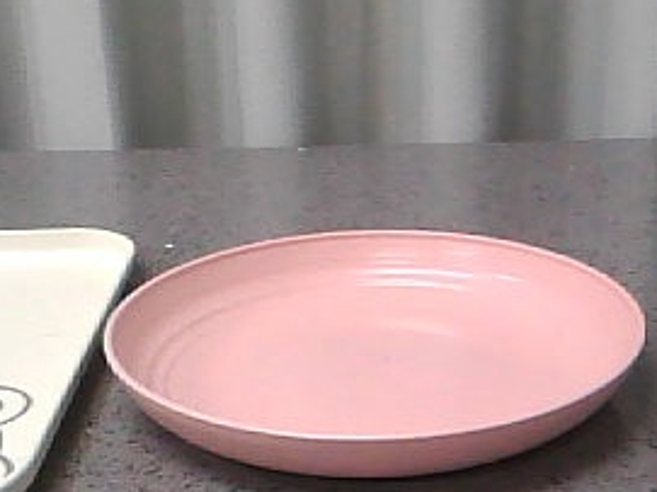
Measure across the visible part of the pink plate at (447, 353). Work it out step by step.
Actual size: about 18.2 cm
Edges: (105, 353), (638, 353)
Size in the image = 638 - 105 = 533 px
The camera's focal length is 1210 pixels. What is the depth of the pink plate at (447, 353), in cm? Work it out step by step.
Depth = focal length * actual size / size in the image = 1210 * 18.2 / 533 = 41.3 cm
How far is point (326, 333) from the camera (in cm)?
47.5
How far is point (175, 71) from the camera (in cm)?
81.6
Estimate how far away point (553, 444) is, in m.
0.400
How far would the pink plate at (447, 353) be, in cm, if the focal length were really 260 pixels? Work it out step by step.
Depth = focal length * actual size / size in the image = 260 * 18.2 / 533 = 8.9 cm
